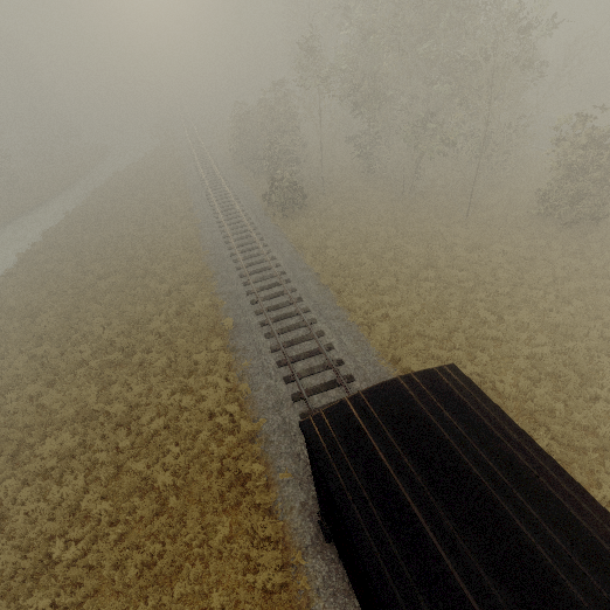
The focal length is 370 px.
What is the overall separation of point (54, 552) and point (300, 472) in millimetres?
7859

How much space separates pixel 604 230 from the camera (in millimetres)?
20914

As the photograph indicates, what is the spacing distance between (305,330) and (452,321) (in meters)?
6.36

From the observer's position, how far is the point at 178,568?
10.0 meters

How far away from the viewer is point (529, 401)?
508 inches

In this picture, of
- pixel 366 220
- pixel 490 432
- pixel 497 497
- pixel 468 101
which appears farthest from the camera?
pixel 366 220

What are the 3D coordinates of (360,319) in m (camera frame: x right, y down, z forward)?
(2.50, 0.73, 17.27)

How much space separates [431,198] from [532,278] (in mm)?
11230

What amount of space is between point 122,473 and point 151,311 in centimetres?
995

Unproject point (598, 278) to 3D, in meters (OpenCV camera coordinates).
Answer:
(13.48, -1.13, 18.08)

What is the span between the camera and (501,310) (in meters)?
16.8

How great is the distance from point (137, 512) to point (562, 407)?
14.4 m

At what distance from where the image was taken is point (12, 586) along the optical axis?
10070 millimetres

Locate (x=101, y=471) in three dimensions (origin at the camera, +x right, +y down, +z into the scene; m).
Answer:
(-7.31, 5.97, 12.63)

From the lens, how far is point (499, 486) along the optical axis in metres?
5.54

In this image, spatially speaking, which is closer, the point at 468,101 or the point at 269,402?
the point at 269,402

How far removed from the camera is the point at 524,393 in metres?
13.6

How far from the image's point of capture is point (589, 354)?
14.5m

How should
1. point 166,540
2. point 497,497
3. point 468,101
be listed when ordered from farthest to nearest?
point 468,101
point 166,540
point 497,497

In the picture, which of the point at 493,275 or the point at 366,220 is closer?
the point at 493,275
